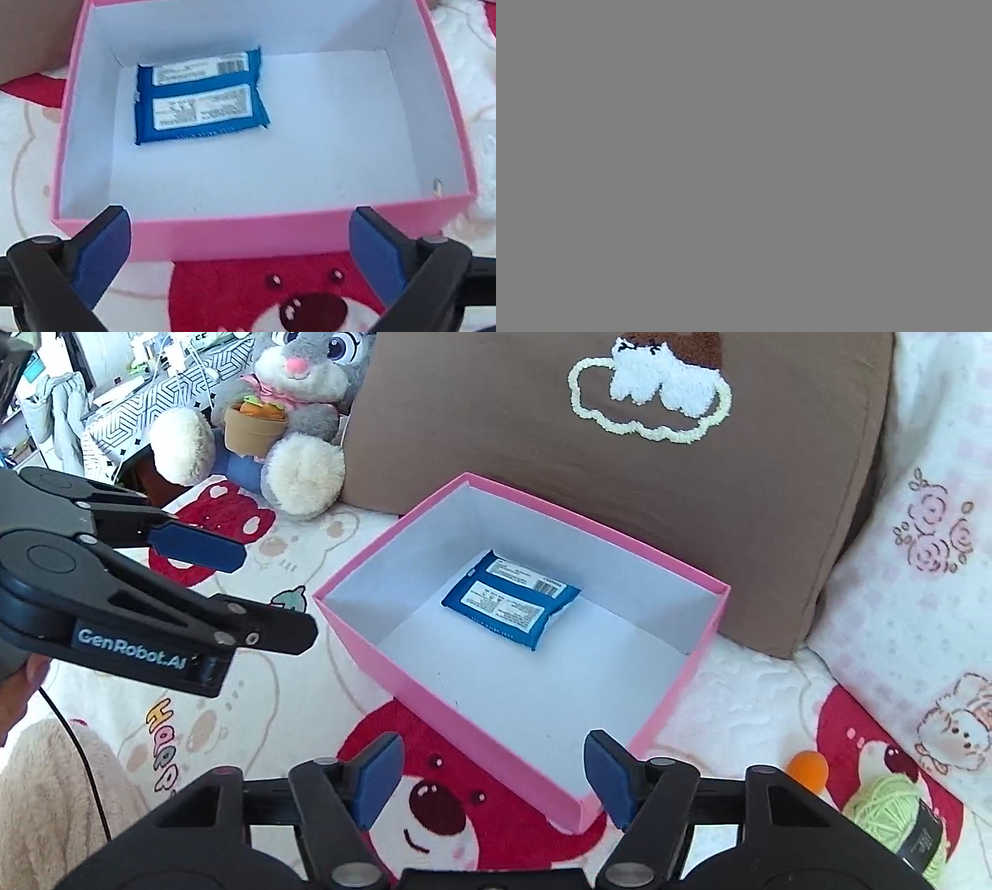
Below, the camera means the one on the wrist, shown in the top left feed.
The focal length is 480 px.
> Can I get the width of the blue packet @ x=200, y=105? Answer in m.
0.075 meters
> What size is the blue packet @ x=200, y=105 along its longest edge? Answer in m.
0.115 meters
